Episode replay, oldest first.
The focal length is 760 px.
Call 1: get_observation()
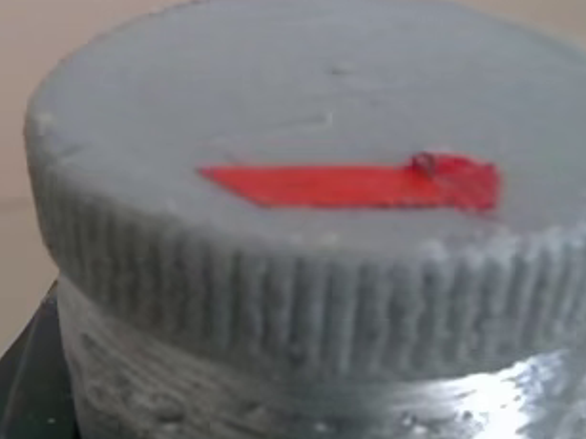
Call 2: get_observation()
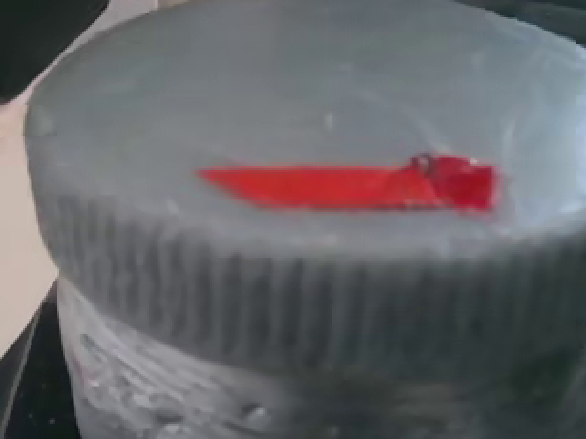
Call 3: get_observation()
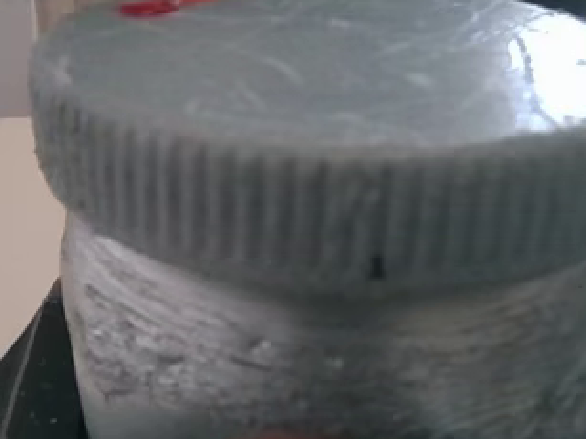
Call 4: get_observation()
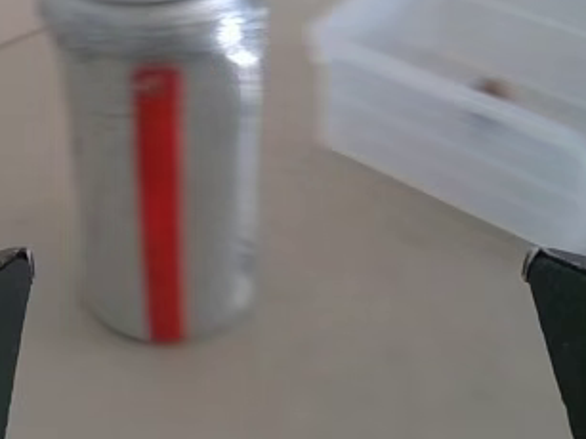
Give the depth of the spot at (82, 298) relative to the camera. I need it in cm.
~21.6 cm
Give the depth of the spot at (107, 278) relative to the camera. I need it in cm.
~19.7 cm
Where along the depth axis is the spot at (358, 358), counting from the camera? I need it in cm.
~20.8 cm
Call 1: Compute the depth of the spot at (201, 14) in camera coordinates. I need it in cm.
~7.2 cm
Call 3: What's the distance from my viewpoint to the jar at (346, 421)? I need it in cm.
~5.6 cm
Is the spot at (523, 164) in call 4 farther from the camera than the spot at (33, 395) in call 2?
Yep
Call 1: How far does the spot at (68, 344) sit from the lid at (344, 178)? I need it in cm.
~2.7 cm
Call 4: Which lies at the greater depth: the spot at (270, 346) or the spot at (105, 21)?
The spot at (270, 346)
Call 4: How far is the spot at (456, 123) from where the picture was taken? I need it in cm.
~23.4 cm
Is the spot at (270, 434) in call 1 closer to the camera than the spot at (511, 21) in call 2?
Yep
